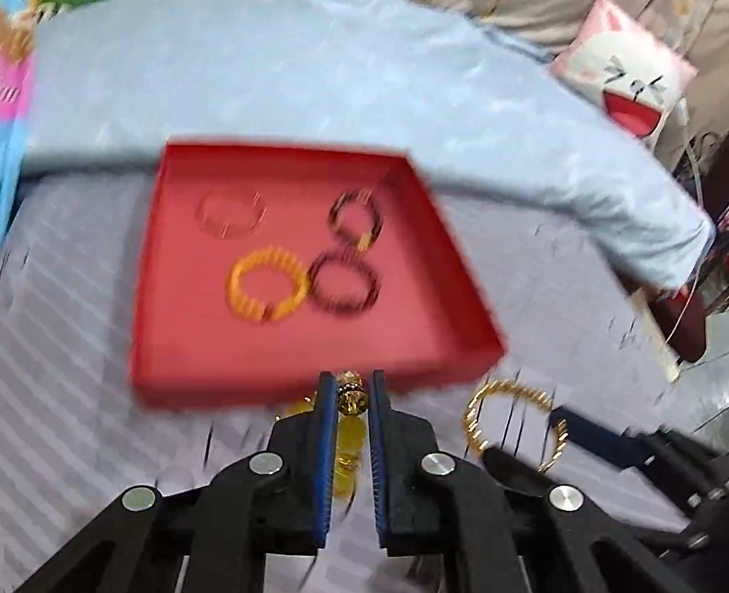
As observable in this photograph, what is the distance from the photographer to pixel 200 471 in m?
0.22

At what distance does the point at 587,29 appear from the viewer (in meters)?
0.89

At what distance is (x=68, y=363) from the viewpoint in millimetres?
231

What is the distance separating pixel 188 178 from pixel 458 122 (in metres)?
0.37

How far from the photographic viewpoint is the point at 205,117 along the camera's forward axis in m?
0.38

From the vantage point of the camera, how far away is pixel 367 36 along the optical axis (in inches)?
27.14

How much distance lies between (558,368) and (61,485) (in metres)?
0.40

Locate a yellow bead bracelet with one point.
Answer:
(348,448)

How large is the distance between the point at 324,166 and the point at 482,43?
0.81 metres

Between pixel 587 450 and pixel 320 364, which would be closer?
pixel 587 450

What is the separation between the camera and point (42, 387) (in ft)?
0.70

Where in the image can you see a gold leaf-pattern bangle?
(514, 425)

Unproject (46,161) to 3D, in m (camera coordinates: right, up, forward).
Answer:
(-0.313, 0.129, 0.306)

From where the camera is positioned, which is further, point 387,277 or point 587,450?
point 387,277

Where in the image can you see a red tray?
(189, 370)

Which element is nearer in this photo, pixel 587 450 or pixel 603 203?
pixel 587 450

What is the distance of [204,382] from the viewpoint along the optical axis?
8.29 inches

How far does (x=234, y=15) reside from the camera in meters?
0.61

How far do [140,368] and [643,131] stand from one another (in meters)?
1.23

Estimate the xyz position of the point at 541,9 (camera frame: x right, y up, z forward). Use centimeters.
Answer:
(53.3, 83.4, 93.2)
